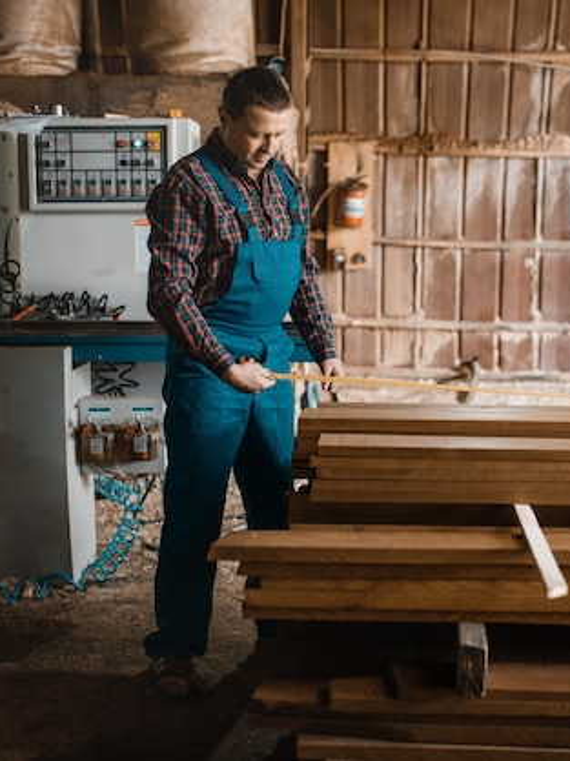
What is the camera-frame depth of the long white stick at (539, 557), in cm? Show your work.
Edge pixels: (523, 503), (560, 598)
Actual size across the view ~ 18.5 cm
Apparent size = sqrt((560 - 523)**2 + (598 - 503)**2) = 102 px
Focal length ~ 930 px
Depth = focal length * actual size / apparent size = 930 * 18.5 / 102 = 168.7 cm
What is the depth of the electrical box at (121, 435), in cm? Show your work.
Edge pixels: (76, 435), (163, 435)
Actual size across the view ~ 32.2 cm
Apparent size = 163 - 76 = 87 px
Depth = focal length * actual size / apparent size = 930 * 32.2 / 87 = 344.2 cm
